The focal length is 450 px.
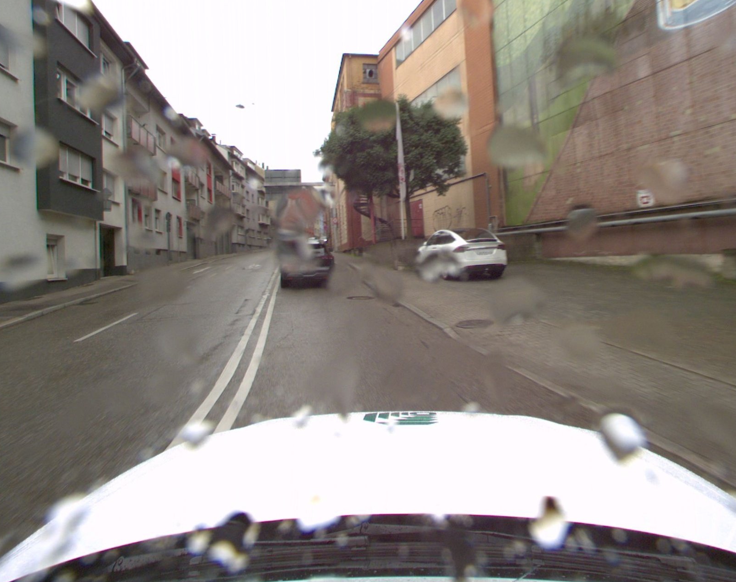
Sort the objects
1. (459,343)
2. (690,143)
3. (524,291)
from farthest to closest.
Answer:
(690,143)
(524,291)
(459,343)

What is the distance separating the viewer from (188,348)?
7.40 metres

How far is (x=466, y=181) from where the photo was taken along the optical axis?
2546cm

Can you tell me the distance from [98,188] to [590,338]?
1968cm

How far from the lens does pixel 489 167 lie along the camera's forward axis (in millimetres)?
23301

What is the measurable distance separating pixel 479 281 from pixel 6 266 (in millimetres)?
14410

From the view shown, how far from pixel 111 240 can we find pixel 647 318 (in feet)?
76.0

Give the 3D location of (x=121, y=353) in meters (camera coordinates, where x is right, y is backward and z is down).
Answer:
(-3.72, -7.18, 0.90)

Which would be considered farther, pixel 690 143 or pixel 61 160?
pixel 61 160

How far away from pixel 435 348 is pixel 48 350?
6.48 meters

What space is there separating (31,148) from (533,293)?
1641cm

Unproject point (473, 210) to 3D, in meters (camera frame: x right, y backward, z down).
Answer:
(6.18, -25.05, -4.64)

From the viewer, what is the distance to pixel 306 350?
683cm

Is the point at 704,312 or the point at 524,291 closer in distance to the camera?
the point at 704,312

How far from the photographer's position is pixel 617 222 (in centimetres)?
1582

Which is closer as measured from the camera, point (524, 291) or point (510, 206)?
point (524, 291)

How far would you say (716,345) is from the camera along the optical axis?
600cm

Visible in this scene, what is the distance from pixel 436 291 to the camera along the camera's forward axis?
12666mm

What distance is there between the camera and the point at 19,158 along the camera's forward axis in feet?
47.0

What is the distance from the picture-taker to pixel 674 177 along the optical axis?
46.6ft

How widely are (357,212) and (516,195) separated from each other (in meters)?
15.7

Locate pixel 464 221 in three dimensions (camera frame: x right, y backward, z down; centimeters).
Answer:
(581, -2603, -411)

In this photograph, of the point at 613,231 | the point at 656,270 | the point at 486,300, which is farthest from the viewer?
the point at 613,231
